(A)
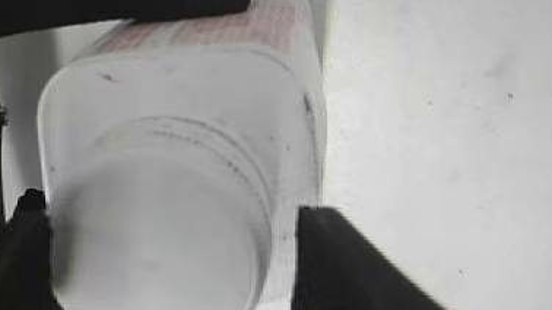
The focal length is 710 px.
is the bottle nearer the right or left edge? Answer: left
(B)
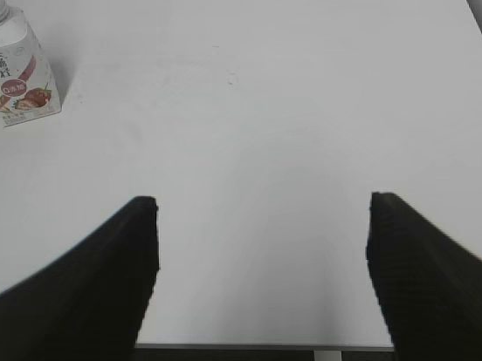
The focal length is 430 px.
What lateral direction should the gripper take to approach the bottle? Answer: left
